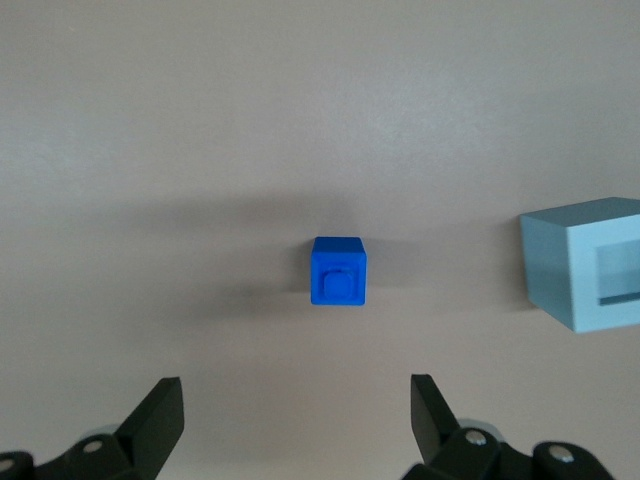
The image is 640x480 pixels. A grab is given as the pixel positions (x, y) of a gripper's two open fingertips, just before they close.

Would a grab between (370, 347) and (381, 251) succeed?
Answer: No

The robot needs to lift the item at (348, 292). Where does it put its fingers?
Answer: [[299, 271], [376, 272]]

